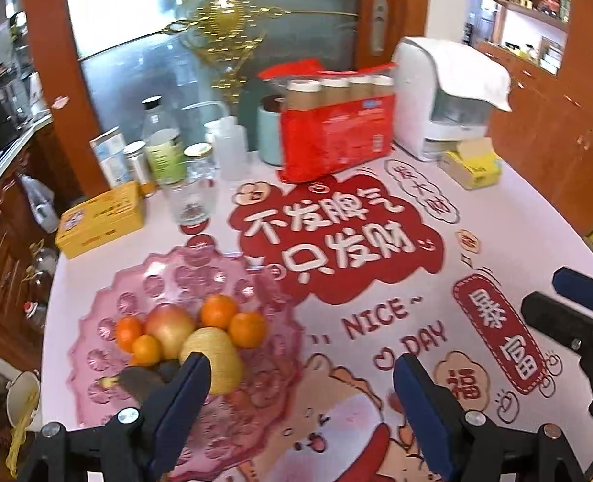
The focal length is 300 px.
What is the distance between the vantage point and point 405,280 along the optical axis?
0.409 metres

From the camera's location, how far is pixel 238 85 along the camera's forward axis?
0.574 meters

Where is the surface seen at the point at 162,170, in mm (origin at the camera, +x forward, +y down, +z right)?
(514, -142, -254)

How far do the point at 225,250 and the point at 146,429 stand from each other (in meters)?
0.394

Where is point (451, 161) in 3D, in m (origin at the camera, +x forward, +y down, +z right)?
(0.592, -0.193, 0.351)

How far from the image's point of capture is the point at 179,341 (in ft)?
0.939

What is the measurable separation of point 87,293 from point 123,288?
0.139m

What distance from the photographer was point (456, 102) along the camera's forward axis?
1.778 ft

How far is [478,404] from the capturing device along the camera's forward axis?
274 millimetres

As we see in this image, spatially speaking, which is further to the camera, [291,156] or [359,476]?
[291,156]

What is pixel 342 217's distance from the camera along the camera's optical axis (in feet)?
1.643

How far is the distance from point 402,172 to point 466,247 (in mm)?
231

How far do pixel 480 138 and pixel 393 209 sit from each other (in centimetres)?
33.2

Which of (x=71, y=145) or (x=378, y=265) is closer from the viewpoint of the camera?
(x=378, y=265)

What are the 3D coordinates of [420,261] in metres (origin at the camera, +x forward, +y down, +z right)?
(0.434, 0.028, 0.194)

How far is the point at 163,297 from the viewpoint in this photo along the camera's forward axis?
353 millimetres

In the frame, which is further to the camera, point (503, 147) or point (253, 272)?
point (503, 147)

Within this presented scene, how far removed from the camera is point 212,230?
0.481m

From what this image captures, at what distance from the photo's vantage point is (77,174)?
1.689 feet

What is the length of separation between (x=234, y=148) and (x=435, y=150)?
0.450 metres

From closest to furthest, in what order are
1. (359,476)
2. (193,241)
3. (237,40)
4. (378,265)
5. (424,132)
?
(359,476) < (378,265) < (193,241) < (237,40) < (424,132)

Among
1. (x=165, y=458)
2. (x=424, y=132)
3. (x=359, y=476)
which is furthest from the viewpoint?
(x=424, y=132)

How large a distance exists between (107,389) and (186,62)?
59.9 cm
